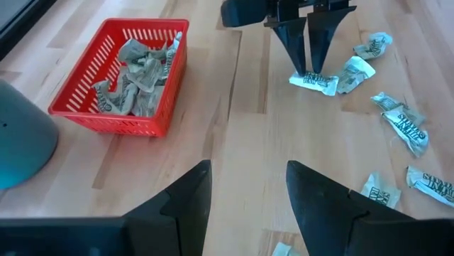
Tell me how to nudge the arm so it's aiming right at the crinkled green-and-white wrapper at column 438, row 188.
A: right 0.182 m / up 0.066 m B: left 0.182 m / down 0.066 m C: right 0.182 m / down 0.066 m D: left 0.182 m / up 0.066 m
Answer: C
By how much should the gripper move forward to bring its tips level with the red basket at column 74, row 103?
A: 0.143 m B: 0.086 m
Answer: A
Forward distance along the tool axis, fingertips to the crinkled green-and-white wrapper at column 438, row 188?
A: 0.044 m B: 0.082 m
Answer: B
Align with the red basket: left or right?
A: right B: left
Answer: B
